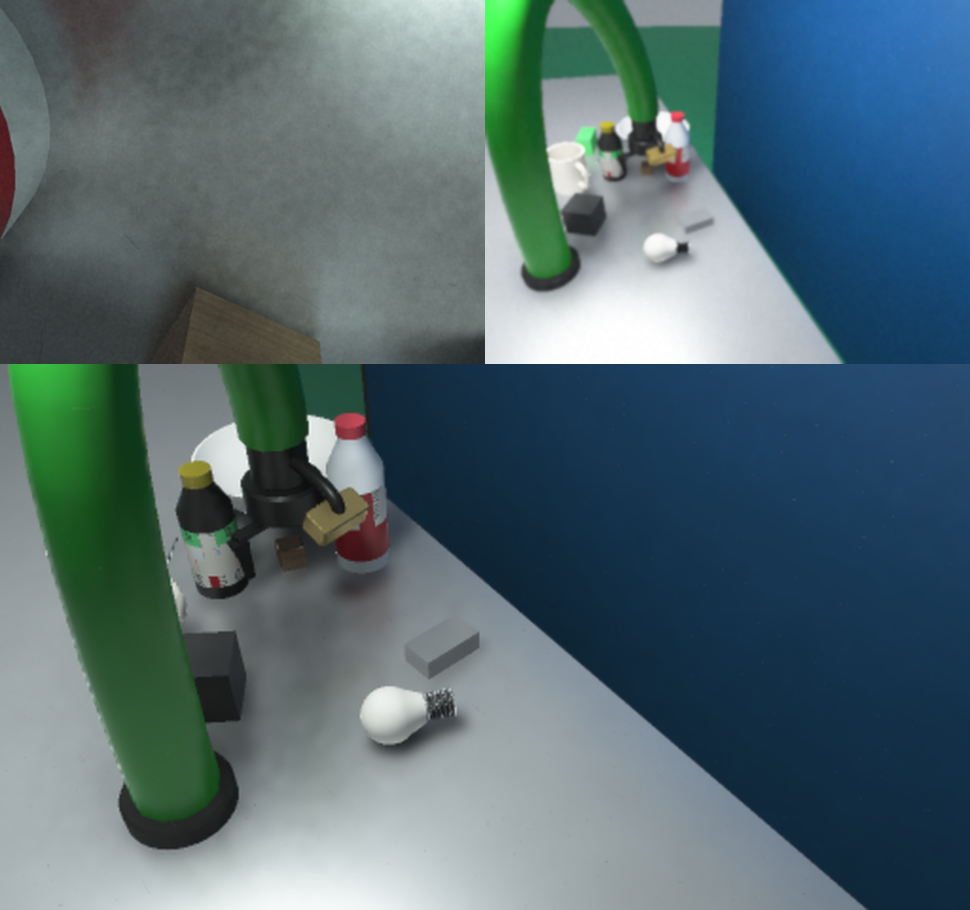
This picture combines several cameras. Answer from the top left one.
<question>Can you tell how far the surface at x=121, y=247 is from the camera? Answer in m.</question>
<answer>It's roughly 0.111 metres from the lens.</answer>
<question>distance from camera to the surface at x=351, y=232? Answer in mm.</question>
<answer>That's 107 millimetres.</answer>
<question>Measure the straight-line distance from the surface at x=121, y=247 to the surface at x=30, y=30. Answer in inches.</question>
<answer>Estimated: 1.6 inches.</answer>
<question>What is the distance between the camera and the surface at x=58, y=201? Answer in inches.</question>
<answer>About 4.2 inches from the camera.</answer>
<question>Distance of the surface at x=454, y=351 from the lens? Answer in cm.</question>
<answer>I'd say 11.8 centimetres.</answer>
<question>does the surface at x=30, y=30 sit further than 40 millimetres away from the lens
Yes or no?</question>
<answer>Yes</answer>
